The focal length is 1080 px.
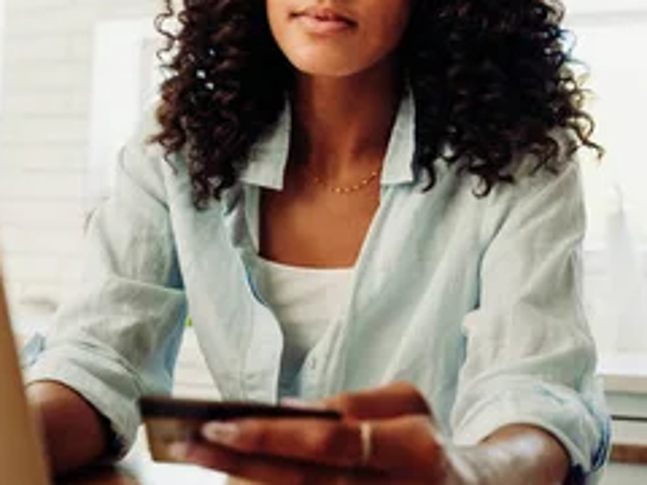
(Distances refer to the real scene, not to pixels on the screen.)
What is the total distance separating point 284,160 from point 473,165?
27 centimetres

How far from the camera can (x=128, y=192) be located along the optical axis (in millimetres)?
1395

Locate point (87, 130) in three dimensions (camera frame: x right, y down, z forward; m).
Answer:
(-0.68, -0.33, 3.13)

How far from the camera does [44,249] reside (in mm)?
3203

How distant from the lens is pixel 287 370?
4.29 feet

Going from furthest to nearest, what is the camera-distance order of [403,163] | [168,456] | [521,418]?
[403,163]
[521,418]
[168,456]

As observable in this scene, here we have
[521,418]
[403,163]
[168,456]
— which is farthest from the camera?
[403,163]

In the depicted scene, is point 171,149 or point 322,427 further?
point 171,149

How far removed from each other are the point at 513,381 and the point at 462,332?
30cm

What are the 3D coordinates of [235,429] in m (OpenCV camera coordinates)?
(-0.04, 0.08, 0.48)

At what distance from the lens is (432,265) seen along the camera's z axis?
1.27 meters

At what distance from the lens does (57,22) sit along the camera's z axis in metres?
3.20

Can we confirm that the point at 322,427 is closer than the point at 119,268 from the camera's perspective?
Yes

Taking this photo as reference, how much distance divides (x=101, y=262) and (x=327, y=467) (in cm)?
84

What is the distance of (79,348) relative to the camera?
1.19 metres

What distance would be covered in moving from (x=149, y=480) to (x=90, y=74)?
2280 millimetres

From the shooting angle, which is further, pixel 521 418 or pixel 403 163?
pixel 403 163

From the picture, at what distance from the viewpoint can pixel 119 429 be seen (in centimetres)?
113

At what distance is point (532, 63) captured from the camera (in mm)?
1386

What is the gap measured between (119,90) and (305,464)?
2.80 m

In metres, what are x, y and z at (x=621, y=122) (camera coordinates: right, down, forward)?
(0.78, -0.31, 2.77)

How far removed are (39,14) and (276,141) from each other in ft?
6.75

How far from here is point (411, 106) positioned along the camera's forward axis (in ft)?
4.46
